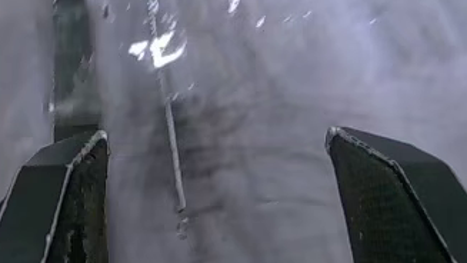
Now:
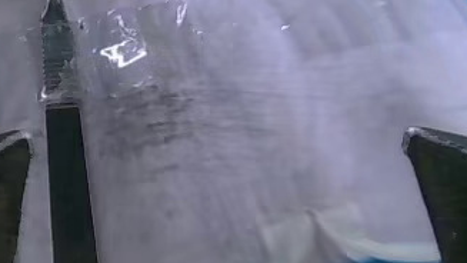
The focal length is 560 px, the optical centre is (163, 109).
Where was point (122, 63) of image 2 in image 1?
[155, 64]
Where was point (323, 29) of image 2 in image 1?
[426, 23]
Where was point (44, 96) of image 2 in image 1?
[53, 107]
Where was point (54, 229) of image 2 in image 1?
out of view
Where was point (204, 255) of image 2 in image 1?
out of view
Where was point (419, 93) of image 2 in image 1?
out of view
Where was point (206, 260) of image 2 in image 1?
out of view
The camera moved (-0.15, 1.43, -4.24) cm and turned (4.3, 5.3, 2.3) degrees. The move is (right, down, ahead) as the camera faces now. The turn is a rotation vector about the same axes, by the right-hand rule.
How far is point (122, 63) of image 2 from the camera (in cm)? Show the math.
Same point in image 1: (155, 64)
Lens distortion: small
With the camera's turn undone = (155, 64) rotated by (-4.3, -5.3, -2.3) degrees = (102, 107)
Shift in y = 107 − 63 = 44 px
Pixels from centre = 107 − 109 = -2 px
Depth = (focal length × move down − pixels from centre × move ahead) / shift = (560 × 1.43 − (-2) × (-4.24)) / 44 = (800.8 − 8.48) / 44 = 792.32 / 44 = 18.0 cm
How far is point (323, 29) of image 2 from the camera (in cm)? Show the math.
Same point in image 1: (426, 23)
Lens distortion: small
With the camera's turn undone = (426, 23) rotated by (-4.3, -5.3, -2.3) degrees = (361, 59)
Shift in x = 361 − 323 = 38 px
Pixels from centre = 361 − 163 = 198 px
Depth = (focal length × move right − pixels from centre × move ahead) / shift = (560 × (-0.15) − 198 × (-4.24)) / 38 = (-84 − (-839.52)) / 38 = 755.52 / 38 = 19.9 cm
